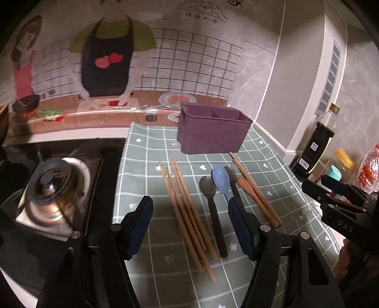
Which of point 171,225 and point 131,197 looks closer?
point 171,225

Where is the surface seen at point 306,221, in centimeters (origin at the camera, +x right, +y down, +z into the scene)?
(27.3, 14.6, 24.0)

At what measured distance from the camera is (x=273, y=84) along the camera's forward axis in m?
0.408

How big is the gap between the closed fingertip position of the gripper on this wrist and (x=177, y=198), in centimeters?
12.9

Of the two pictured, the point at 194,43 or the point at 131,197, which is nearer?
the point at 131,197

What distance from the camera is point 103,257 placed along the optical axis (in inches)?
1.86

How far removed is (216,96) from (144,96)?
0.228 metres

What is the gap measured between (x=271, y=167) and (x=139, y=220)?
0.414m

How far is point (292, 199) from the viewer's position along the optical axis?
30.0cm

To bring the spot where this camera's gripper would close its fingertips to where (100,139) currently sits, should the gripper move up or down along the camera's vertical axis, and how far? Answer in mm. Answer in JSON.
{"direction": "up", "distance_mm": 91}

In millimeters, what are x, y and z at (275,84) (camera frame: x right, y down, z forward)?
(302, -268, 399)

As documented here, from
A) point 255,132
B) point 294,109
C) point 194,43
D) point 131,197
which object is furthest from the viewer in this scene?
point 255,132

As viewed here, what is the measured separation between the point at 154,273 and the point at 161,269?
12mm

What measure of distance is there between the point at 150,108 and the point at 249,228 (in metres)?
0.426

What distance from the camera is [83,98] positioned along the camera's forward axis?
332 mm

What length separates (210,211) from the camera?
24.7 cm

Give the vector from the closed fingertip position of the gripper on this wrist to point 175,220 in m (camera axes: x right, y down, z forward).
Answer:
(-0.023, 0.064, 0.091)

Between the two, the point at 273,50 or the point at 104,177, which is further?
the point at 273,50

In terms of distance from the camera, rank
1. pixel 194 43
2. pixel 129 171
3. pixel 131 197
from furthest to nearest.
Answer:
pixel 194 43
pixel 129 171
pixel 131 197

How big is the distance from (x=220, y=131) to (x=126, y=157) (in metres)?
0.230

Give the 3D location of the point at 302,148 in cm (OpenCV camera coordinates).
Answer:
(39.8, -4.0, 40.3)

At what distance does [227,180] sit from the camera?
29.8 cm

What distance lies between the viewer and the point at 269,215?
0.248 metres

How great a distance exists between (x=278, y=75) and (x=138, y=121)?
503 millimetres

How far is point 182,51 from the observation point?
327mm

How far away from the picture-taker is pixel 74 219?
6.42 inches

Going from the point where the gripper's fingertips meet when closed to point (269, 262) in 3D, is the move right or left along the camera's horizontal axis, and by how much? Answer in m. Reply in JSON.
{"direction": "right", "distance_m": 0.036}
